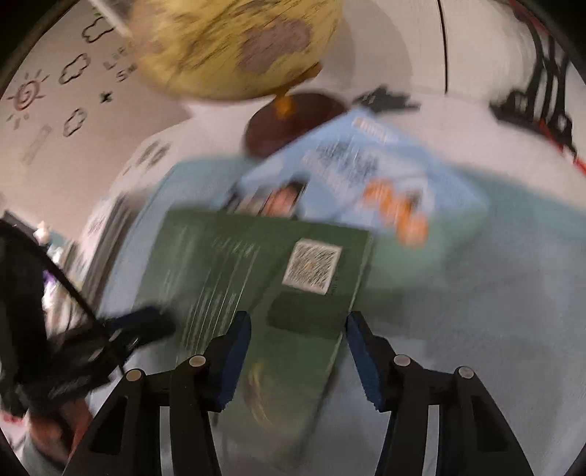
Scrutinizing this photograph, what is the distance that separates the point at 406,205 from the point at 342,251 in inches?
2.10

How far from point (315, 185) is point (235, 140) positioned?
164 millimetres

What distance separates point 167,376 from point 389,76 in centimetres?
35.9

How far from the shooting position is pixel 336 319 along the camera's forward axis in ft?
0.396

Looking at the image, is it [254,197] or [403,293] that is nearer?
[403,293]

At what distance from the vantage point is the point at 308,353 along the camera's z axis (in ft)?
0.389

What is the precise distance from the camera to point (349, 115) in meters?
0.180

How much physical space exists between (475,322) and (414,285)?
0.145ft

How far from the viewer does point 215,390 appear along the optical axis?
0.064m

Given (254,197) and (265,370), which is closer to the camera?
(265,370)

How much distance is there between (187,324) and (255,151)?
0.175 m

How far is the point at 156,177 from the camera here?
318 millimetres

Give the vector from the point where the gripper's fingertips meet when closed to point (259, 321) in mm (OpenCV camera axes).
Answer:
(-23, 2, 7)

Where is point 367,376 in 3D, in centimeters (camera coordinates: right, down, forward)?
(2.9, 4.7, 7.8)

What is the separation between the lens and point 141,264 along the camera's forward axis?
21.6 centimetres

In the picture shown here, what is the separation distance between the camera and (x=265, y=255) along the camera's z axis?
15.1 centimetres

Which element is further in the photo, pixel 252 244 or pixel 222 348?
pixel 252 244

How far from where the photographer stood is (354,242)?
0.133m

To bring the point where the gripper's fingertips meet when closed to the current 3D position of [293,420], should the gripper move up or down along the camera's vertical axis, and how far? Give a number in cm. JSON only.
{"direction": "down", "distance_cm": 5.7}

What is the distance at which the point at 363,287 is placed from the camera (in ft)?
0.402

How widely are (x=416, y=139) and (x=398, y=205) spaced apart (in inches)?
3.37

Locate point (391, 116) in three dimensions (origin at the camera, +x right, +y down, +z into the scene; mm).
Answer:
(97, -145, 180)

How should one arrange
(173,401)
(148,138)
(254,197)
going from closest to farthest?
(173,401) < (254,197) < (148,138)

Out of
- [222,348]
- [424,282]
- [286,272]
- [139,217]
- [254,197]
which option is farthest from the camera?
[139,217]

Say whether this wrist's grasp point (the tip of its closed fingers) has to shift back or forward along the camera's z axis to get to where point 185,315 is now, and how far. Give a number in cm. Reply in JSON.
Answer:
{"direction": "forward", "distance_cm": 3.1}

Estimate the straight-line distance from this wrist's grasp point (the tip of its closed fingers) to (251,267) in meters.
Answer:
0.049

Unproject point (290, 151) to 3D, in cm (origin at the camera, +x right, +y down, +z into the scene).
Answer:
(-0.5, -9.2, 17.9)
